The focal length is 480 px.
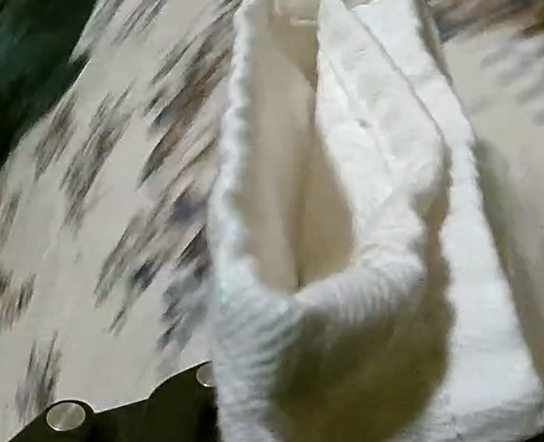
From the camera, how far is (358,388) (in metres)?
0.070

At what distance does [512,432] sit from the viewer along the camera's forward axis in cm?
6.0

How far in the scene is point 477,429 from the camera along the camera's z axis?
62mm

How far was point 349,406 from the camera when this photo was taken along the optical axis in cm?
7.0
